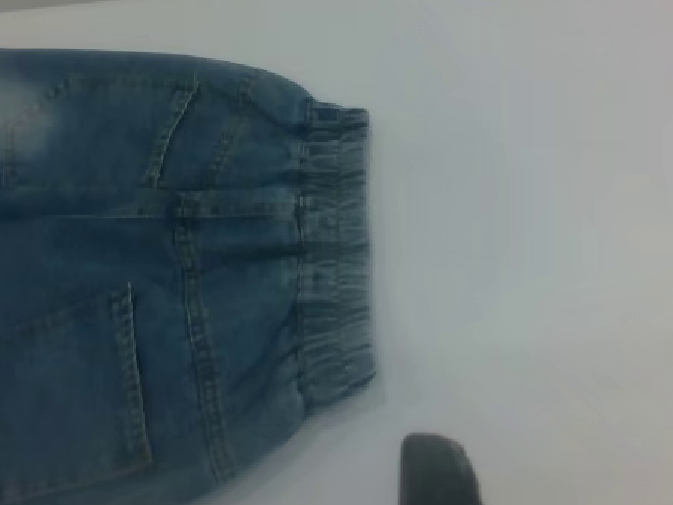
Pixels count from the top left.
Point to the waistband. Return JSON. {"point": [336, 263]}
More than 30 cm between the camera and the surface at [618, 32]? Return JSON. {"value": true}
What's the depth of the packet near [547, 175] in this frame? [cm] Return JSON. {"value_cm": null}
